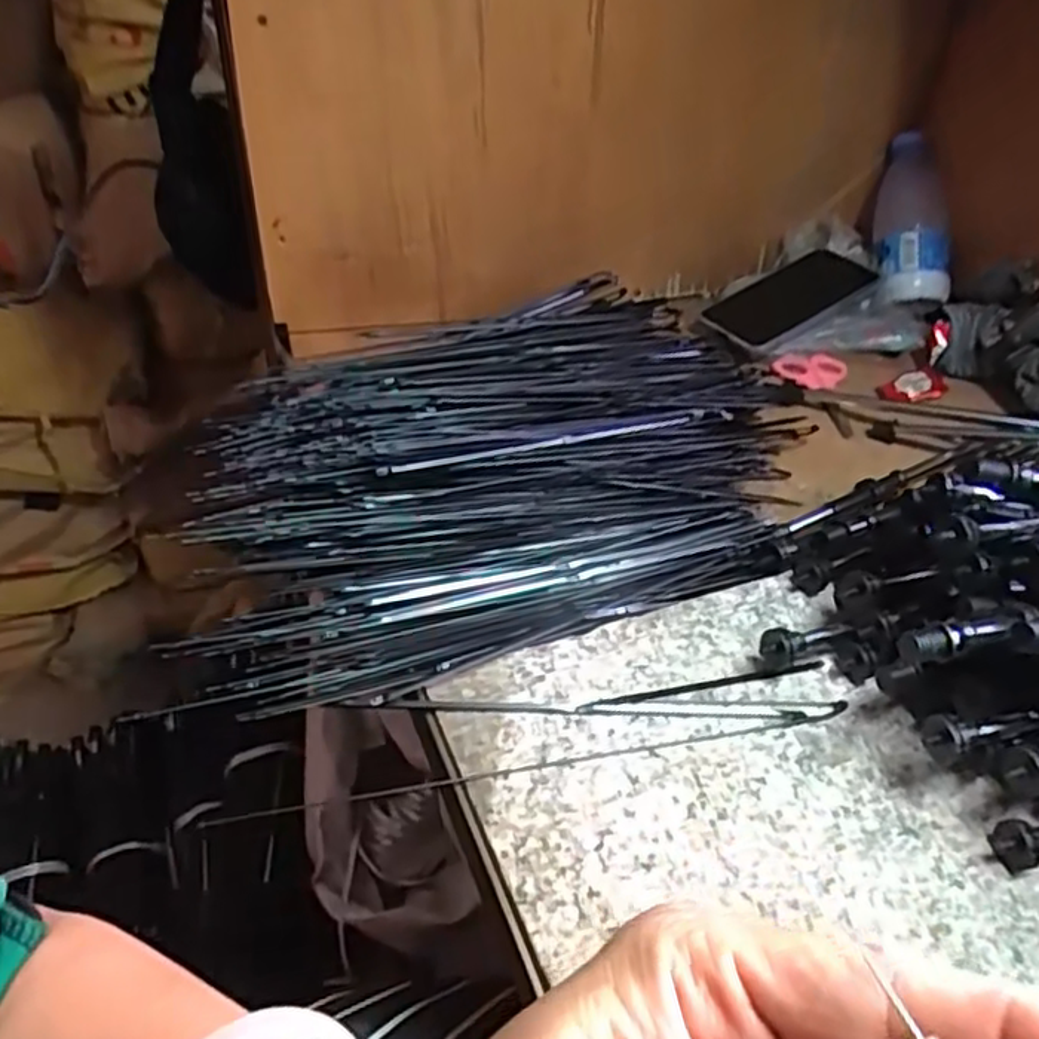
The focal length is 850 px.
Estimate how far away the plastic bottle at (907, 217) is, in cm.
75.8
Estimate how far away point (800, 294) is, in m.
0.733
